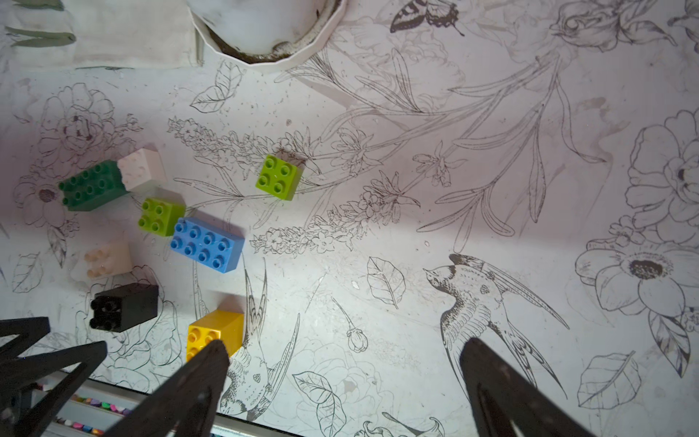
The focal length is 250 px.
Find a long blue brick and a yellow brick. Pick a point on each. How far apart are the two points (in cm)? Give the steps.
Long blue brick: at (212, 246), depth ~ 23.7 cm
Yellow brick: at (219, 325), depth ~ 22.4 cm
Gap across the image ~ 6.7 cm
Depth gap = 23.7 - 22.4 = 1.3 cm
Distance = sqrt(gap across the image**2 + depth gap**2) = sqrt(6.7**2 + 1.3**2) = 6.8 cm
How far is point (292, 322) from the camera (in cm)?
24.5
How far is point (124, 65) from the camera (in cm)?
26.8
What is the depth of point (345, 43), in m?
0.239
